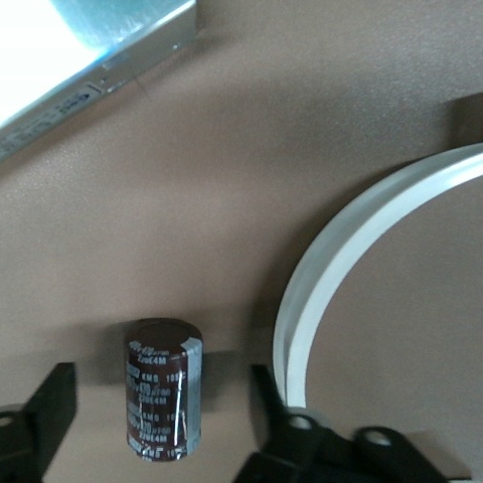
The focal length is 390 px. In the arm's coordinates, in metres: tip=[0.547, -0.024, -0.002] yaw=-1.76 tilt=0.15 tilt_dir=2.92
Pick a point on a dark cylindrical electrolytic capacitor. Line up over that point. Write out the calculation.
Dark cylindrical electrolytic capacitor: at (164, 347)
Spot straight below the gripper: (161, 393)
Gap right in the picture ≈ 0.003 m
Gap up in the picture ≈ 0.031 m
Picture right, in the arm's axes = (cos(yaw), sin(yaw)) = (cos(-1.76), sin(-1.76)) = (-0.188, -0.982)
Picture up, in the arm's axes = (-sin(yaw), cos(yaw)) = (0.982, -0.188)
Move = gap right · picture right + gap up · picture up = 0.003 · (-0.188, -0.982) + 0.031 · (0.982, -0.188) = (0.030, -0.009) m
Goal = tip + move = (0.547, -0.024) + (0.030, -0.009) = (0.577, -0.033) m
Length of the move = √(0.030² + (-0.009)²) = 0.031 m
Lined up before moving (within 0.02 m)? 0.031 ≥ 0.02, so no
